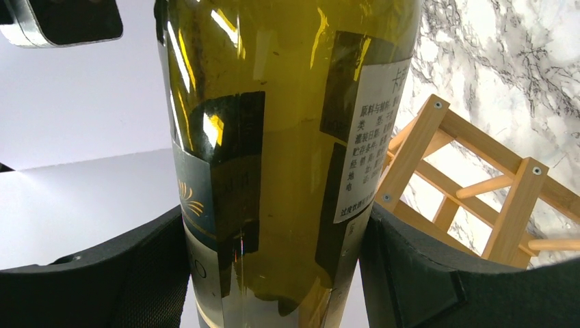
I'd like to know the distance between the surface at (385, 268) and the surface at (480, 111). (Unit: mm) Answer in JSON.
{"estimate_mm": 423}

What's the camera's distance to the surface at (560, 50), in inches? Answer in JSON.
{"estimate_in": 12.0}

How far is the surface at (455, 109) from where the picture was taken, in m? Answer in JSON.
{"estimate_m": 0.479}

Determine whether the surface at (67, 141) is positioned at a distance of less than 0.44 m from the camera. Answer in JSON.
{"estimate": false}

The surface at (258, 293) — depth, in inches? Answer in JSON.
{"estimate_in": 3.8}

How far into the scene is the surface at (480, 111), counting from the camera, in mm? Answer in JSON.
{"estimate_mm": 427}

